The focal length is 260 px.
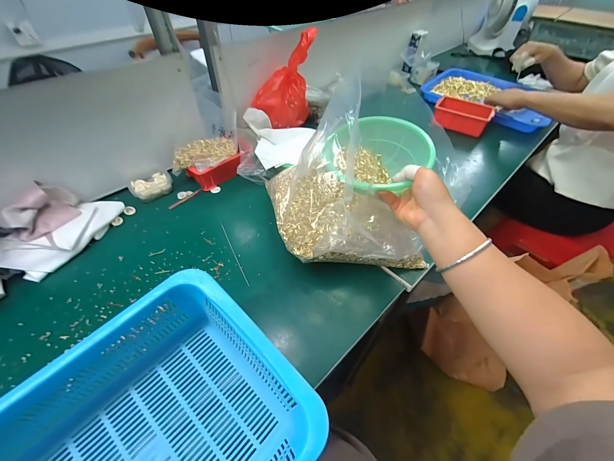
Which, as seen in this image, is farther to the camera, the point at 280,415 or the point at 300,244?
the point at 300,244

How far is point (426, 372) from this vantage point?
3.710ft

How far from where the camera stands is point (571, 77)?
3.185 feet

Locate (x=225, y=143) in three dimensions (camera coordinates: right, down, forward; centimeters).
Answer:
(-19.2, -20.5, 62.2)

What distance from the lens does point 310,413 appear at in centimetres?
24.7

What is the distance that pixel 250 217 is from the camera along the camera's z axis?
1.794ft

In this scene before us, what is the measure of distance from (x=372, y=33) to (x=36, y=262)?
1461 millimetres

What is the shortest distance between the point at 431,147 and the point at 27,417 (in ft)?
1.883

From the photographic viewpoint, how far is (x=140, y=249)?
49.1 centimetres

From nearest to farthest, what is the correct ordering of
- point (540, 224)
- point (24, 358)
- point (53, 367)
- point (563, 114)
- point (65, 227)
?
1. point (53, 367)
2. point (24, 358)
3. point (65, 227)
4. point (563, 114)
5. point (540, 224)

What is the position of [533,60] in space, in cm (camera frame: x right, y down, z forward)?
(73.3, -55.1, 85.5)

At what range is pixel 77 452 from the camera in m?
0.288

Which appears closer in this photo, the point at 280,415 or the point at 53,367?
the point at 53,367

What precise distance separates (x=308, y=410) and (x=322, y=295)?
0.752 ft

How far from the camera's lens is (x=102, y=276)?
45.6 cm

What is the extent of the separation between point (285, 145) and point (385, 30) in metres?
0.973

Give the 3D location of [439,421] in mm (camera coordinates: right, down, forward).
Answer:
(518, 746, 1029)

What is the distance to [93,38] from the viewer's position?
167.1 centimetres

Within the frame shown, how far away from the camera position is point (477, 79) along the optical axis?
1.072 metres

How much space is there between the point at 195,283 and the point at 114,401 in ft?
0.568

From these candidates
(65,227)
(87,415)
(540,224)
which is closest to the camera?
(87,415)

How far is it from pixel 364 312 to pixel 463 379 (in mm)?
880
